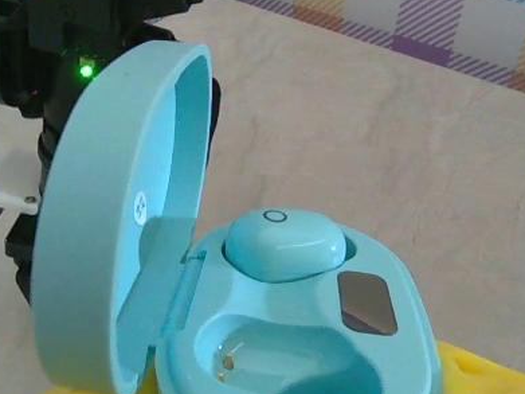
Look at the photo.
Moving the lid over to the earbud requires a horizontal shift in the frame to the right.
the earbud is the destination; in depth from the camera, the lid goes farther
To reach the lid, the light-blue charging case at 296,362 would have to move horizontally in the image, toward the left.
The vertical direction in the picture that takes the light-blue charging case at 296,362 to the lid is up.
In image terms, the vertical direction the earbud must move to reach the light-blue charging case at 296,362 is down.
